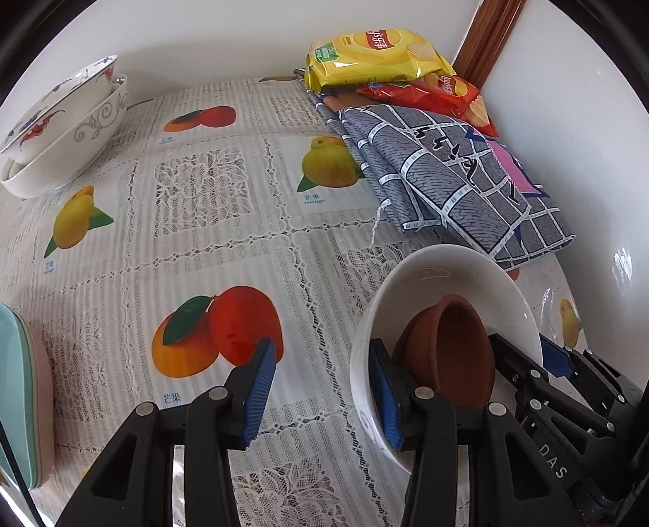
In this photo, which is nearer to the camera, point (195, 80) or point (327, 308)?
point (327, 308)

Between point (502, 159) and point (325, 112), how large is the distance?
0.727ft

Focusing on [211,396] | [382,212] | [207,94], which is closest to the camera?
[211,396]

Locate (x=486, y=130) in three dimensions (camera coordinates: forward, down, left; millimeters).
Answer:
(266, -190, -225)

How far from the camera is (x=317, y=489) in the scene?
0.104m

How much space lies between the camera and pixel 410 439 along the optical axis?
60mm

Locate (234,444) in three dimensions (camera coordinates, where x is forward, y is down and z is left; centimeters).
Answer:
(5.9, 5.4, 2.7)

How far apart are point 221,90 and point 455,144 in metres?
0.303

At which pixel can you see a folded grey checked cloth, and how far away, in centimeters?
[449,179], 15.4 centimeters

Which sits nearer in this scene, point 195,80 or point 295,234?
point 295,234

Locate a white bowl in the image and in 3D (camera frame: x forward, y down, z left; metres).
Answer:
[433,274], at (0.129, 0.006, -0.059)

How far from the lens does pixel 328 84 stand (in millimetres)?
258

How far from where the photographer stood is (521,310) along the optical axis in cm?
12.1

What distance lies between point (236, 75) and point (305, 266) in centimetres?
34.1

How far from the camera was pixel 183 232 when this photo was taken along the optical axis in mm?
163

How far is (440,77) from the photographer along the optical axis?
11.11 inches

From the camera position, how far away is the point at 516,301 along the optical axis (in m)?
0.124

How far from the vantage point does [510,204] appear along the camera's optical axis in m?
0.216

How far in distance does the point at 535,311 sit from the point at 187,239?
0.326 metres
